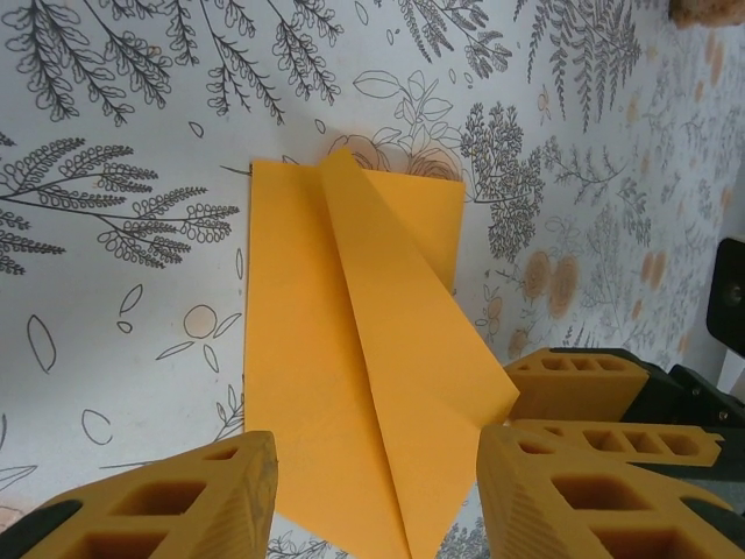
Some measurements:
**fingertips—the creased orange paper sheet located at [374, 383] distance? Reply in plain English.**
Measured from the fingertips, the creased orange paper sheet is 2.4 inches away.

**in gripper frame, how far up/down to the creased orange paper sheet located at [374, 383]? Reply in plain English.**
The TCP, moving up or down in the gripper's frame to center on the creased orange paper sheet located at [374, 383], needs to go 1.0 inches down.

